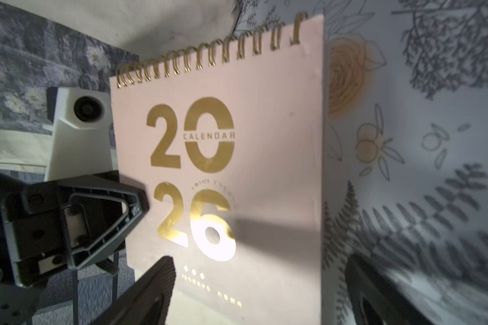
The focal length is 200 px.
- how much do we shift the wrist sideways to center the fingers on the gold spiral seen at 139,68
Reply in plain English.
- 70 mm to the left or so.
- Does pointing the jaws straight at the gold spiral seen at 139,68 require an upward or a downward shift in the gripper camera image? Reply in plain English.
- It has to go up to point at the gold spiral seen at 139,68.
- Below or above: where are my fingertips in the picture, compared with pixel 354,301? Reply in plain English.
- The fingertips appear above pixel 354,301 in the picture.
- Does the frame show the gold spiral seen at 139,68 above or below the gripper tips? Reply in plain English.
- The gold spiral seen at 139,68 appears above the gripper tips in the frame.
